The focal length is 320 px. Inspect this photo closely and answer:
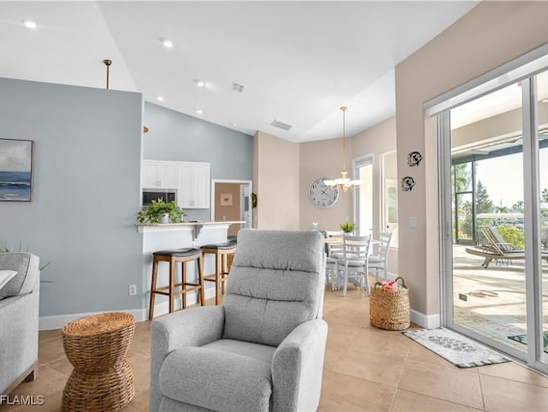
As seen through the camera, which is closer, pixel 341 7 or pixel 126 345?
pixel 126 345

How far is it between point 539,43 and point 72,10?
4002mm

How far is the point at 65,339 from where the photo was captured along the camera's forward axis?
1.91 m

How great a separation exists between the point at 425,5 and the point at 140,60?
3557 mm

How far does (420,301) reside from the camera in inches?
127

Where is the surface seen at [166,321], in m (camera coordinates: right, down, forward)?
(-0.55, 0.59, 1.65)

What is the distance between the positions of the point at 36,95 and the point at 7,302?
2.33 m

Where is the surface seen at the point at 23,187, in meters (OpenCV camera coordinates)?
(-2.51, -0.18, 3.28)

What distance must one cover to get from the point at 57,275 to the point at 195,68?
2996 mm

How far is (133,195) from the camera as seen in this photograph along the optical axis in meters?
3.52

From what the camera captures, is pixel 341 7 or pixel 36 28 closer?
pixel 341 7

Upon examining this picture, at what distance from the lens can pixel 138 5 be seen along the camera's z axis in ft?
10.1

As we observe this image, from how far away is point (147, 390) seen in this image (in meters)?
2.15

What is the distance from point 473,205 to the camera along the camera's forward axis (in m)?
2.98

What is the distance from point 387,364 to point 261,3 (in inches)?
125

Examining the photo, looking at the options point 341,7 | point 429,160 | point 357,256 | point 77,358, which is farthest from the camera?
point 357,256

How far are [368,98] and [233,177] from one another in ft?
11.4

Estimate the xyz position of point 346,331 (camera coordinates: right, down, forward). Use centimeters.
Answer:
(73, 125, 314)

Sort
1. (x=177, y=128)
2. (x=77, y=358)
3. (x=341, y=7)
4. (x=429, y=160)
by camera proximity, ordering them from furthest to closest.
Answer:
(x=177, y=128), (x=429, y=160), (x=341, y=7), (x=77, y=358)

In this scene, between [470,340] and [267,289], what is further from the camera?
[470,340]

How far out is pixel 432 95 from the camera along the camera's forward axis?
10.2 feet

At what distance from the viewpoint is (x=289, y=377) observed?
1.35 meters

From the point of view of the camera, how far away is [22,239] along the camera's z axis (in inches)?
130
